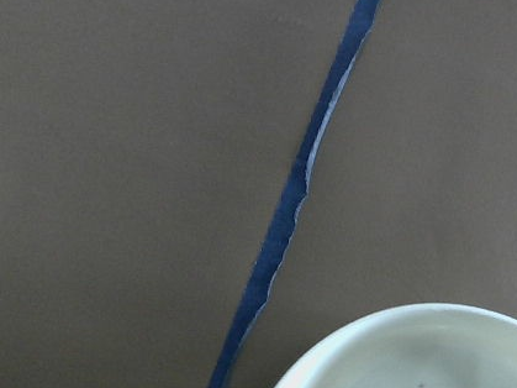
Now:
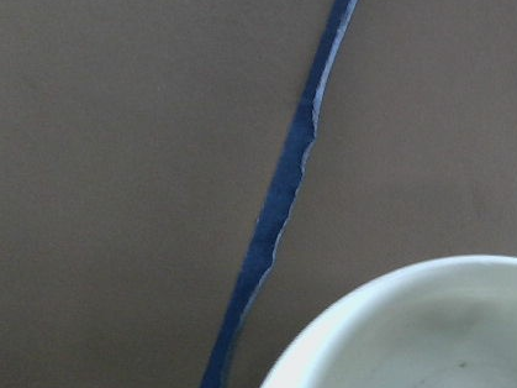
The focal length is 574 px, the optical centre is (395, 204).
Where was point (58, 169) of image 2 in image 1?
[81, 211]
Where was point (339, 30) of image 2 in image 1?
[331, 103]
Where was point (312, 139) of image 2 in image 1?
[305, 195]
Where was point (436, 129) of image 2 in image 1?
[409, 191]
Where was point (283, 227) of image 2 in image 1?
[277, 269]
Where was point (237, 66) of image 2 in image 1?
[242, 128]
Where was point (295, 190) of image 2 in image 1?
[288, 238]
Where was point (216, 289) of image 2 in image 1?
[218, 320]
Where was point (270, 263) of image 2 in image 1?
[265, 299]
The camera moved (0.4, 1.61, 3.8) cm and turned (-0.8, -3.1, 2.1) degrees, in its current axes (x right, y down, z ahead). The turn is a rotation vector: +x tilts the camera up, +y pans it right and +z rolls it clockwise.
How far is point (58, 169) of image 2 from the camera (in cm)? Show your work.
Same point in image 1: (81, 211)
Lens distortion: small
With the camera's turn undone = (81, 211) rotated by (0.8, 3.1, -2.1) degrees = (121, 214)
Parallax in x = 121 − 58 = 63 px
Pixels from centre = 121 − 395 = -274 px
Depth = (focal length × move right − pixels from centre × move ahead) ÷ parallax = (574 × 0.4 − (-274) × 3.8) ÷ 63 = (229.6 − (-1041.2)) ÷ 63 = 1270.8 ÷ 63 = 20.2 cm
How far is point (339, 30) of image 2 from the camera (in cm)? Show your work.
Same point in image 1: (331, 103)
Lens distortion: small
With the camera's turn undone = (331, 103) rotated by (0.8, 3.1, -2.1) degrees = (358, 97)
Parallax in y = 97 − 30 = 67 px
Pixels from centre = 97 − 204 = -107 px
Depth = (focal length × move down − pixels from centre × move ahead) ÷ parallax = (574 × 1.61 − (-107) × 3.8) ÷ 67 = (924.14 − (-406.6)) ÷ 67 = 1330.74 ÷ 67 = 19.9 cm
